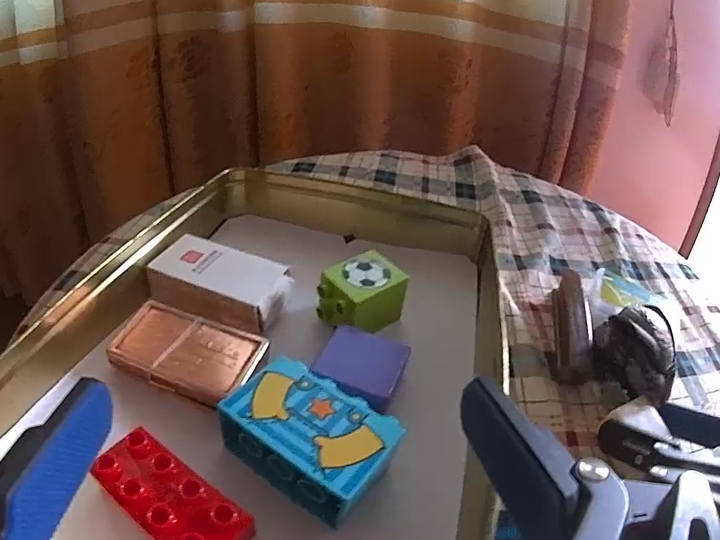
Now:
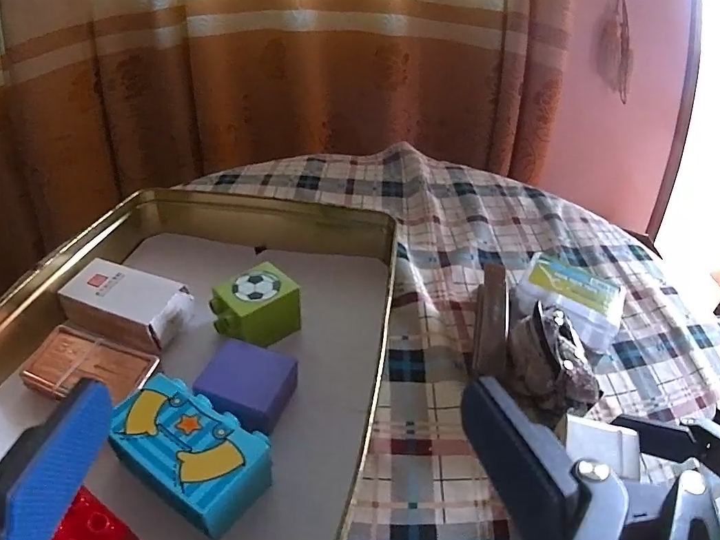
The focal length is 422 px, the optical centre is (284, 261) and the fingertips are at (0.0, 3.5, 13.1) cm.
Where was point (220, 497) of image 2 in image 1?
[363, 482]
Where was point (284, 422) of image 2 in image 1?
[394, 408]
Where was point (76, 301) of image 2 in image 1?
[168, 277]
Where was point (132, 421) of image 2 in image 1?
[259, 404]
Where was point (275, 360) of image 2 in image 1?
[391, 346]
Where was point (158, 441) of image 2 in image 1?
[291, 426]
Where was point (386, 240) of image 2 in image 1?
[478, 238]
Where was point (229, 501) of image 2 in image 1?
[366, 486]
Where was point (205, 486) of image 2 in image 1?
[348, 471]
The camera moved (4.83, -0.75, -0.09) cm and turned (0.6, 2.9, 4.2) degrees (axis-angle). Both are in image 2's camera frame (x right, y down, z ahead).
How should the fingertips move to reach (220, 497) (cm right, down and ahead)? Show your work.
Match in image 1: (363, 482)
Lens distortion: too large to triangulate
Depth by eye ≈ 12.9 cm
Right of the camera ≈ -2.2 cm
Down from the camera ≈ 8.2 cm
Offset = (right, down, depth) − fingertips = (-2.2, 8.2, 12.9) − (0.0, 3.5, 13.1) = (-2.2, 4.7, -0.2) cm
Would closing now pinch that exact spot? no
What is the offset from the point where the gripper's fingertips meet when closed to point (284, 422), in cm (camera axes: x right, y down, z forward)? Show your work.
Match in image 1: (394, 408)
Lens distortion: too large to triangulate
Depth by eye ≈ 19.1 cm
Right of the camera ≈ 0.0 cm
Down from the camera ≈ 7.7 cm
Offset = (right, down, depth) − fingertips = (0.0, 7.7, 19.1) − (0.0, 3.5, 13.1) = (0.0, 4.2, 6.0) cm
Would closing now pinch that exact spot? no
